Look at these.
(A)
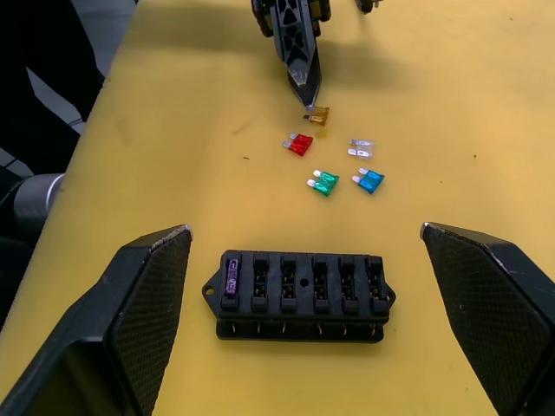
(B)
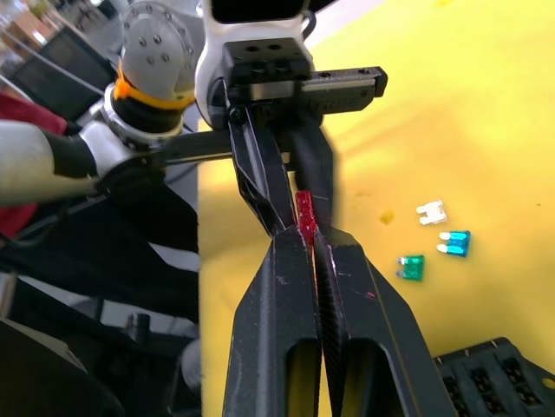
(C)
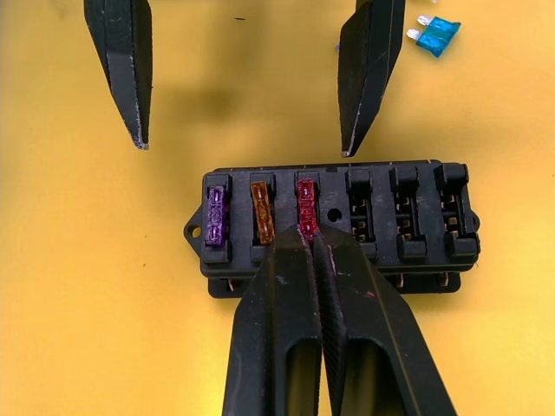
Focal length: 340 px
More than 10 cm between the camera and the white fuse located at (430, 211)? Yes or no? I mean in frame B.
yes
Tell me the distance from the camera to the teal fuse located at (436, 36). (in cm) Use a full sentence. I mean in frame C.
The depth at the teal fuse located at (436, 36) is 15.0 cm.
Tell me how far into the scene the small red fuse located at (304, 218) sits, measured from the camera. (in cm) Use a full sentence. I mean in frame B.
Looking through the camera, the small red fuse located at (304, 218) is about 9.6 cm away.
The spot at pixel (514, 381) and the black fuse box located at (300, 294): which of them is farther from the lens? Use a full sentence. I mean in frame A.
When the spot at pixel (514, 381) and the black fuse box located at (300, 294) are compared by camera distance, the farther is the black fuse box located at (300, 294).
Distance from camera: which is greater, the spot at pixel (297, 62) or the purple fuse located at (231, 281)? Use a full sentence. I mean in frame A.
Of the spot at pixel (297, 62) and the purple fuse located at (231, 281), the one sitting further away is the spot at pixel (297, 62).
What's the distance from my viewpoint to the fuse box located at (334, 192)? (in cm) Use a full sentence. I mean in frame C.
Measured from the camera, the fuse box located at (334, 192) is 11.5 cm away.
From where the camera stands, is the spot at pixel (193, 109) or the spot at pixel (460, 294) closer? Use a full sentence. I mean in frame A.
Between the spot at pixel (193, 109) and the spot at pixel (460, 294), the one more in the foreground is the spot at pixel (460, 294).
